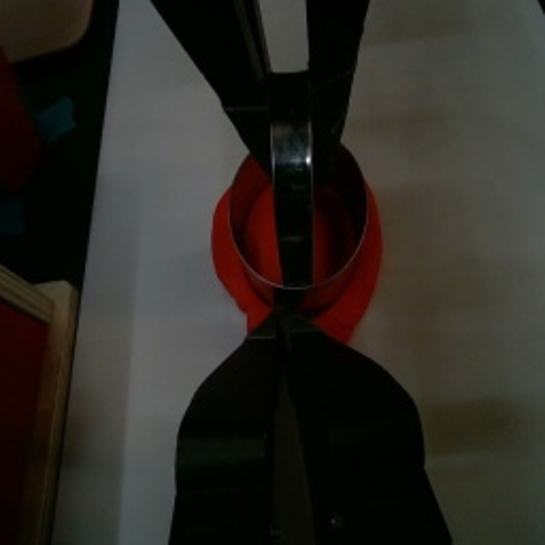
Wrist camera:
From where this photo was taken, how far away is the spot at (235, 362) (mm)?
100 mm
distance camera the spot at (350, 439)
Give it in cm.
7.1 cm
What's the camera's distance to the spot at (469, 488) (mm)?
132 mm
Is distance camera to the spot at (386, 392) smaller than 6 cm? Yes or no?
No
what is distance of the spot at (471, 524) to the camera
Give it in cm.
12.9 cm
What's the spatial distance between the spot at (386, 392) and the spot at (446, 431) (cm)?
8.2 cm
